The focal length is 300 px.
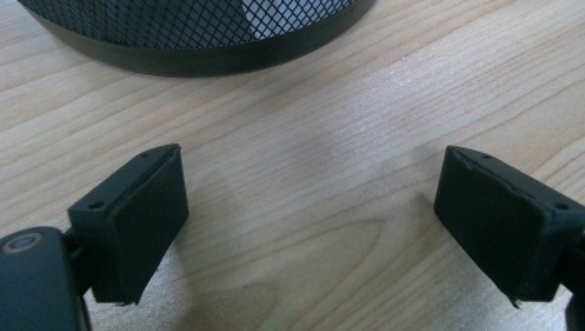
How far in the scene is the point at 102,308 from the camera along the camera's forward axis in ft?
0.298

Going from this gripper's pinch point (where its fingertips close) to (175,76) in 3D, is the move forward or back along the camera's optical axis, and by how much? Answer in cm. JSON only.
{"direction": "forward", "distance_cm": 2.0}

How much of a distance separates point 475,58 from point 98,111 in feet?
0.555

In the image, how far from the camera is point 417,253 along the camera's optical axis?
0.338ft

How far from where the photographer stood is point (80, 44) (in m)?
0.129

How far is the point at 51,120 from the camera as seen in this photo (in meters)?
0.124

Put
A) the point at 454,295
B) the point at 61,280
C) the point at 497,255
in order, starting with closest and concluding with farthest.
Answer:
the point at 61,280 < the point at 497,255 < the point at 454,295

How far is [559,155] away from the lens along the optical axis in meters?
0.118

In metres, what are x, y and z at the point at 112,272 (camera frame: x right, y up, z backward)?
(-0.038, -0.023, -0.063)

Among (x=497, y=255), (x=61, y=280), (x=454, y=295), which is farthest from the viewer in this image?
(x=454, y=295)

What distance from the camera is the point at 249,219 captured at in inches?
4.23

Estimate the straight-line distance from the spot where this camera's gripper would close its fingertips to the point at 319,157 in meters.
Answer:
0.008

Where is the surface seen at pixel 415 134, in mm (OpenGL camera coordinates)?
(50, 13, -122)

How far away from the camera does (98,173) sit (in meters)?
0.114

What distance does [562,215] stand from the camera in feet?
0.189

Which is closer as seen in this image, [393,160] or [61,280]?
[61,280]

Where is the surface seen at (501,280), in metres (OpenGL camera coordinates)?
(0.049, -0.027, -0.069)

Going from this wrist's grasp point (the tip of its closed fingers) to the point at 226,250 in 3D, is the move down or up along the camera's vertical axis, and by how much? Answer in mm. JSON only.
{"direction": "down", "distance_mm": 27}

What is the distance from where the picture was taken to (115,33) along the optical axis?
0.395 ft

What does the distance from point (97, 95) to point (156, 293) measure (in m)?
0.088

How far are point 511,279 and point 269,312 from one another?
6.7cm

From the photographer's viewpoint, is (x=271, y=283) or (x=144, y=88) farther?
(x=144, y=88)

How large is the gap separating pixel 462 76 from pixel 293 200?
3.77 inches

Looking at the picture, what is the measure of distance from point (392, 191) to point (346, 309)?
0.147 ft

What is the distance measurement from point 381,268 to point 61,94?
149 mm

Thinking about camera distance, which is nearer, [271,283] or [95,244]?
[95,244]

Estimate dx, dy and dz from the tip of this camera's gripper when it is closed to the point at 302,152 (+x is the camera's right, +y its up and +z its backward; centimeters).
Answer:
(-0.6, 0.7, -0.7)
